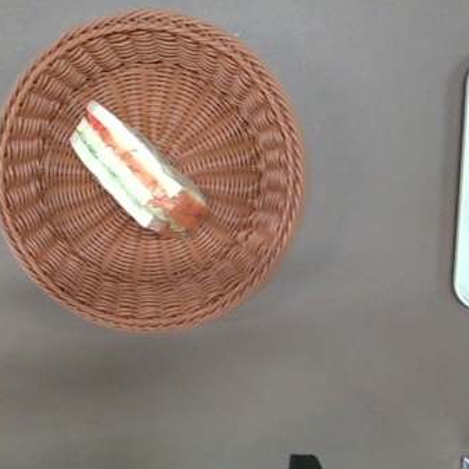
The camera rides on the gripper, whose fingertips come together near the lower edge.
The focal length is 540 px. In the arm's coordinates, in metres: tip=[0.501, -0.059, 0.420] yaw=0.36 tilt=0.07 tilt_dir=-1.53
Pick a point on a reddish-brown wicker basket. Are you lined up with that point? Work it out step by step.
Reddish-brown wicker basket: at (178, 78)
Where the gripper would land: (169, 249)
Offset right in the image ≈ 0.011 m
Offset up in the image ≈ 0.166 m
Image right, in the arm's axes = (cos(yaw), sin(yaw)) = (cos(0.36), sin(0.36)) = (0.936, 0.352)
Image up, in the arm's axes = (-sin(yaw), cos(yaw)) = (-0.352, 0.936)
Move = offset right · image right + offset up · image up = 0.011 · (0.936, 0.352) + 0.166 · (-0.352, 0.936) = (-0.048, 0.159) m
New position = tip + move = (0.501, -0.059) + (-0.048, 0.159) = (0.453, 0.100) m
Distance to move = √((-0.048)² + 0.159²) = 0.166 m
Lined up (within 0.02 m)? 0.166 ≥ 0.02, so no
